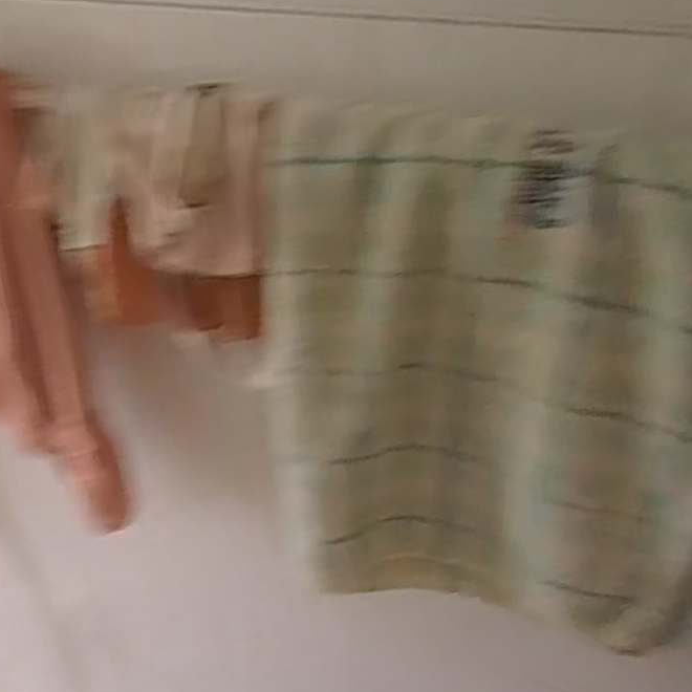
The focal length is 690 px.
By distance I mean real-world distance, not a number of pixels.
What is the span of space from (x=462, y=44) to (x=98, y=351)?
0.419 m

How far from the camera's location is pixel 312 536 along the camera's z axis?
1.751ft

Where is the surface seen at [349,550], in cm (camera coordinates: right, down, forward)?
(0.3, 16.4, 53.7)

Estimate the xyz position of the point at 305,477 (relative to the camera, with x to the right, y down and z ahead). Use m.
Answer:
(-0.031, 0.100, 0.517)

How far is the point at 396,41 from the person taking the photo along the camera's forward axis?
52.3 centimetres

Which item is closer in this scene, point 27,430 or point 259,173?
point 259,173

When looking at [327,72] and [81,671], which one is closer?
[327,72]

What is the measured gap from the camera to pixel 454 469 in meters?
0.499

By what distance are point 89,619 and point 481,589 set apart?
85.1 cm

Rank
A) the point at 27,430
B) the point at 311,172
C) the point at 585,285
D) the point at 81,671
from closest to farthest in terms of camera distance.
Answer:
the point at 585,285 < the point at 311,172 < the point at 27,430 < the point at 81,671

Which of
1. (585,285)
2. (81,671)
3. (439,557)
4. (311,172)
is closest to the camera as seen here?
(585,285)

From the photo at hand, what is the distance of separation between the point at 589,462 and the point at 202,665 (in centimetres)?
99.2

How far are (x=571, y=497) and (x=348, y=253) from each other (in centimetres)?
22.2

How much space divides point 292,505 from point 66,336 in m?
0.263

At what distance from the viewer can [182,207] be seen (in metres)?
0.485

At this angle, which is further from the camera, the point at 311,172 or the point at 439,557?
the point at 439,557

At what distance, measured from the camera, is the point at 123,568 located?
109.6 centimetres

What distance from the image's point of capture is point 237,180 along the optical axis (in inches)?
18.61

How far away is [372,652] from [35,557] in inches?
22.04

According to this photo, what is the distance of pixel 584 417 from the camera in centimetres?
43.8

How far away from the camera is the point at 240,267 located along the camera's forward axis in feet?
1.603

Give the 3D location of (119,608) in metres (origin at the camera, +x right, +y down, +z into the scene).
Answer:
(-0.382, 0.442, 1.130)

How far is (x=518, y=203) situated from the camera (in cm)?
41.9
